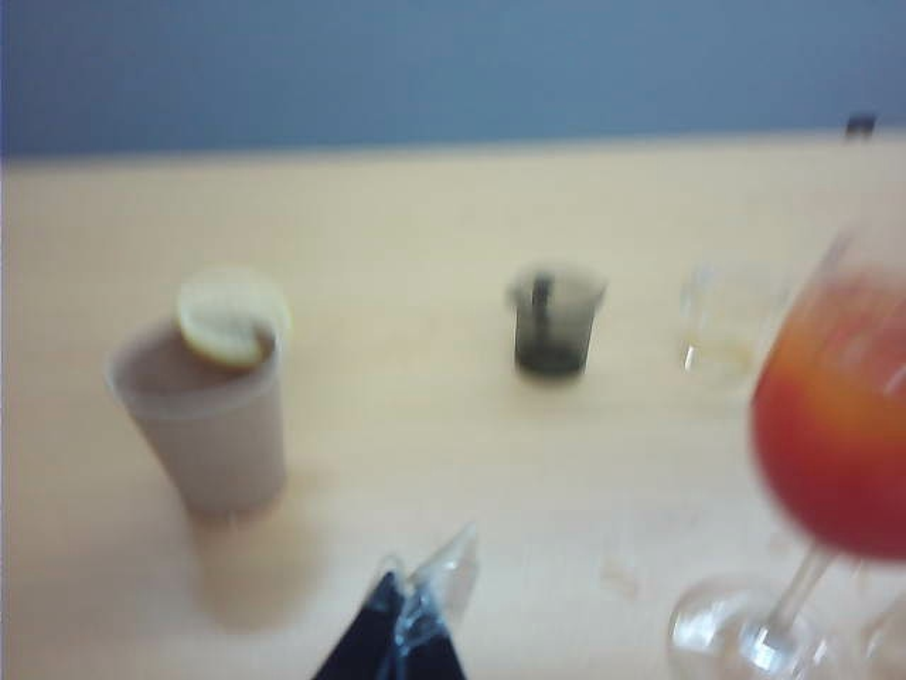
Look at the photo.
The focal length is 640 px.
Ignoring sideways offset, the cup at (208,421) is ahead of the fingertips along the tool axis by 0.16 metres.
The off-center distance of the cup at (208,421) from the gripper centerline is 0.10 metres left.
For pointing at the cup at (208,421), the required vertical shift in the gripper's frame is down.
